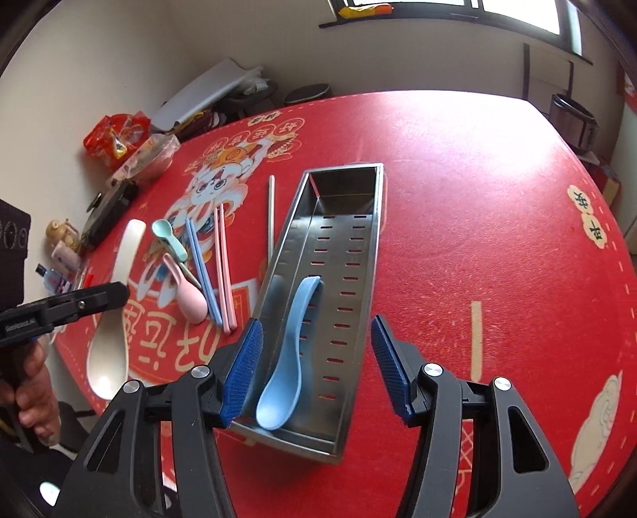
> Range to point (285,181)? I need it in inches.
14.0 inches
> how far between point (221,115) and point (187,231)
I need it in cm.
85.6 centimeters
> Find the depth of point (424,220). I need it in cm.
24.4 centimeters
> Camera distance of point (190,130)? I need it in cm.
79.7 centimeters
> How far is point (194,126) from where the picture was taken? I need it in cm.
79.8 centimeters
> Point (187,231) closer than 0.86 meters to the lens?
Yes
